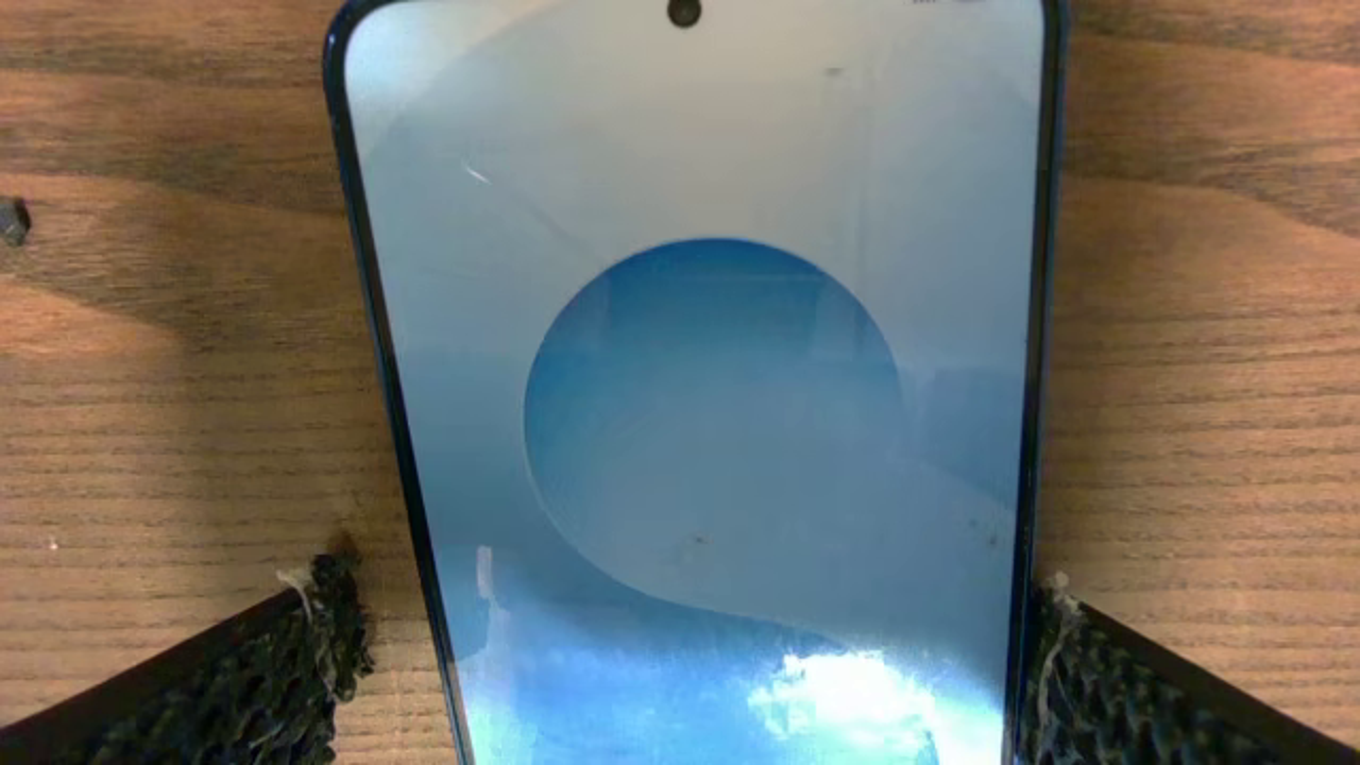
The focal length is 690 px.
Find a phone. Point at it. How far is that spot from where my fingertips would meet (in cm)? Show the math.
Where the fingertips would meet: at (679, 627), depth ≈ 9.5 cm
Phone: at (702, 198), depth ≈ 7.9 cm
Forward = object depth − fingertip depth = 7.9 − 9.5 = -1.6 cm
Right of the fingertips ≈ 0.3 cm
Down from the fingertips ≈ -5.5 cm
Total distance = √(forward² + right² + down²) = √((-1.6)² + 0.3² + (-5.5)²) = 5.7 cm
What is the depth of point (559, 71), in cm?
7.6
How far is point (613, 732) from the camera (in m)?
0.10
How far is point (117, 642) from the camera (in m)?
0.10
